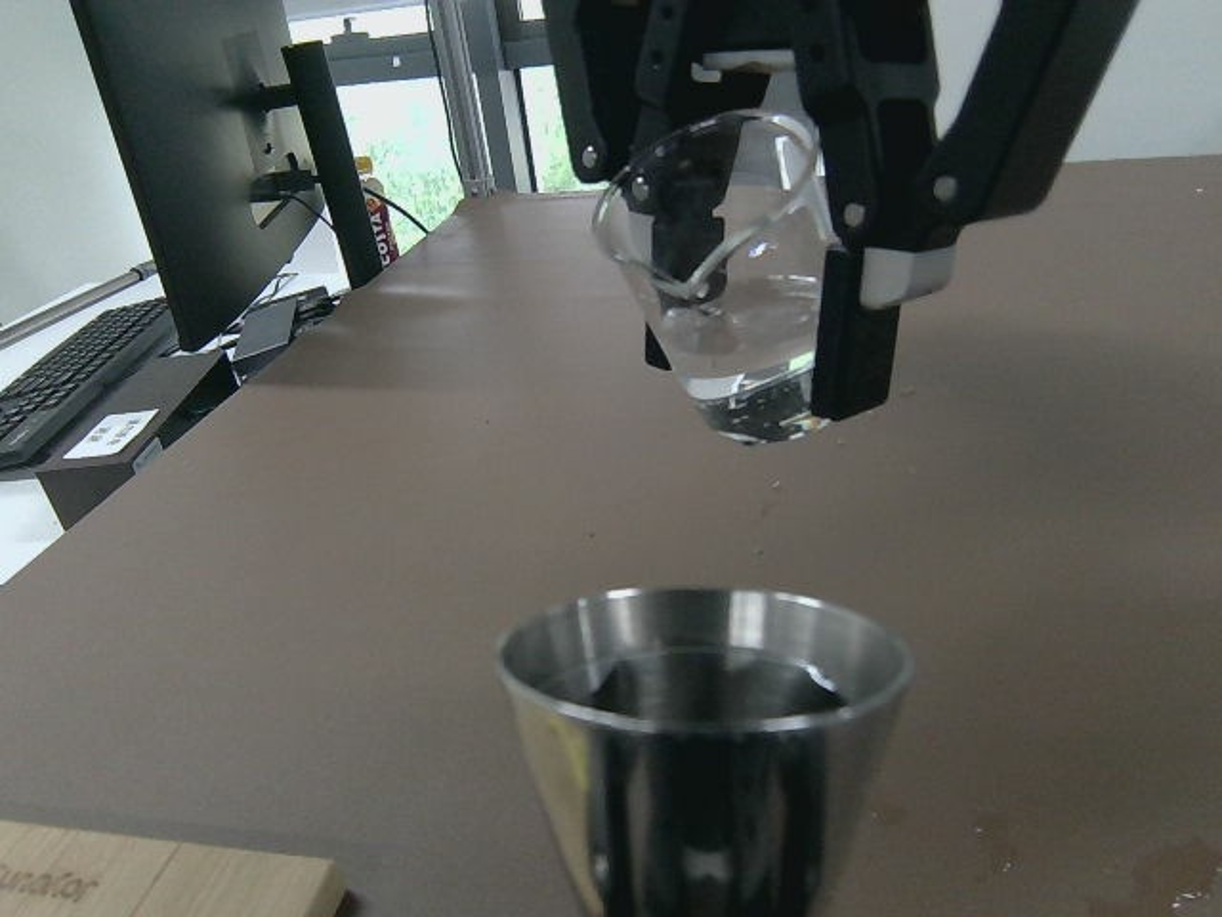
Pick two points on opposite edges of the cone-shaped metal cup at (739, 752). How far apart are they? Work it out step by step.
Real span ~ 3.9 cm
Endpoints: (527, 752), (879, 752)
Span in pixels = 879 - 527 = 352 px
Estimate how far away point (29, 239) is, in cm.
197.0
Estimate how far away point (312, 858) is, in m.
0.318
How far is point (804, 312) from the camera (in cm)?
18.1
